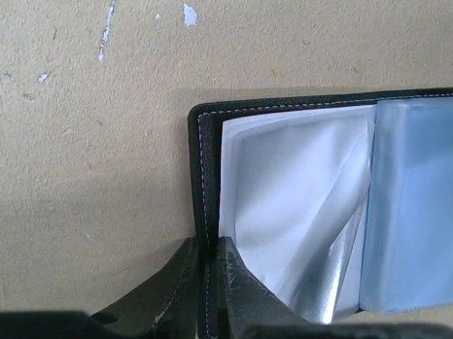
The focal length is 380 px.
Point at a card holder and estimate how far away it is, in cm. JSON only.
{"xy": [327, 134], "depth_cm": 14.9}
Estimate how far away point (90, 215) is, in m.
0.140
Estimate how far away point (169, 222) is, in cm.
14.9
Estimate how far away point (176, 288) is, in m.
0.092
